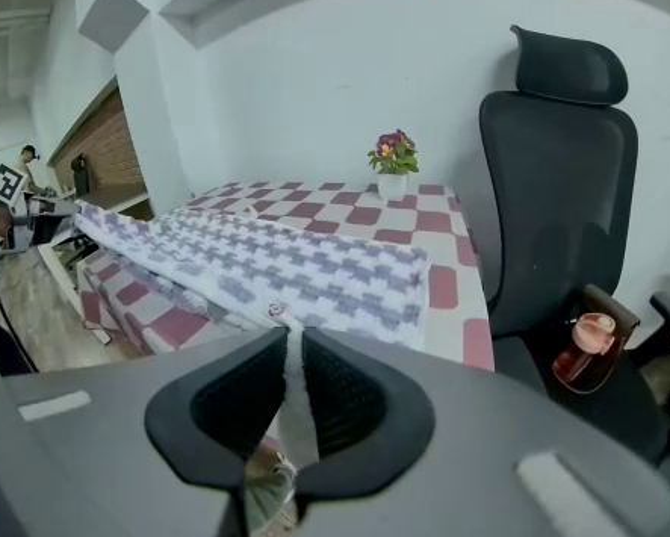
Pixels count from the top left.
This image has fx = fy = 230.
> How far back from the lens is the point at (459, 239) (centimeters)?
37.6 cm.
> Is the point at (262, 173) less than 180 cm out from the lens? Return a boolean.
True
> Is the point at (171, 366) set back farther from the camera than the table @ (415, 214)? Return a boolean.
False
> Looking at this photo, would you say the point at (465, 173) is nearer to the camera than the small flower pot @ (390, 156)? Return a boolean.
False
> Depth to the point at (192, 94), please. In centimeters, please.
59.9 cm.
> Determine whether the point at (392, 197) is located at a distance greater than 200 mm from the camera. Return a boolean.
True
